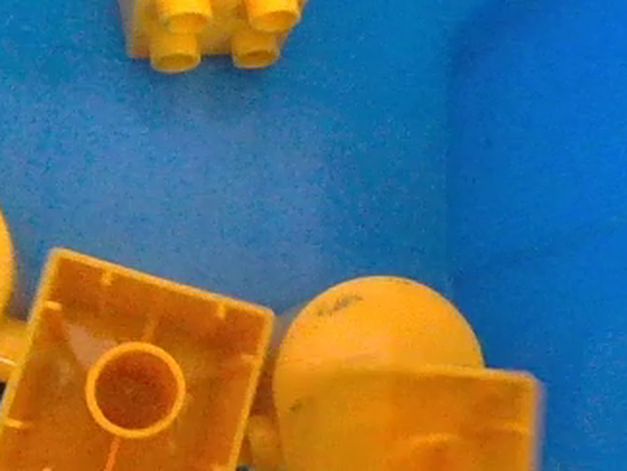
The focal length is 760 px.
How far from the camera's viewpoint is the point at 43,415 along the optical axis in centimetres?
11.2

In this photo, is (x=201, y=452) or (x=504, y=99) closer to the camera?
(x=201, y=452)

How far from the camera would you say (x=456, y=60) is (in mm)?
172

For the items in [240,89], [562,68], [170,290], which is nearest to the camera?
[170,290]

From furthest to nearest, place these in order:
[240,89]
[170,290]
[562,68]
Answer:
[240,89] > [562,68] > [170,290]

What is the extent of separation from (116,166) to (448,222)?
70 mm

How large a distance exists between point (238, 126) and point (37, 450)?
77mm

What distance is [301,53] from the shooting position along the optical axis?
0.17m

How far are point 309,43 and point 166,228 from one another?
51 mm

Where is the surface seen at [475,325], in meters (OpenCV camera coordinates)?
(0.034, 0.019, 0.156)

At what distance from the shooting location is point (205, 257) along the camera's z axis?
15.3 centimetres

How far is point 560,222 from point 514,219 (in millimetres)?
14

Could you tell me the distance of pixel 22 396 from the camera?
0.11 meters

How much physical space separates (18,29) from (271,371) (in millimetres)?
82

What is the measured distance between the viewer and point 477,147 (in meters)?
0.16

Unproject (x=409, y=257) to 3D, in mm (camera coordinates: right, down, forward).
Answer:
(21, 5, 165)

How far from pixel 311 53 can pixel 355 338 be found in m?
0.07

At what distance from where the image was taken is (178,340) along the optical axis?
121 mm

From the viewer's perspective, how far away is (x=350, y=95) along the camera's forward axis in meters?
0.17

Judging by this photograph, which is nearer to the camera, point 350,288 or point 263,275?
point 350,288

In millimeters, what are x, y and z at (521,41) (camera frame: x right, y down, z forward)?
(41, -38, 149)

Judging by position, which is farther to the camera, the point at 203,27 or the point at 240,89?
the point at 240,89

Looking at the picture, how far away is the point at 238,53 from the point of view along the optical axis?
0.508 ft
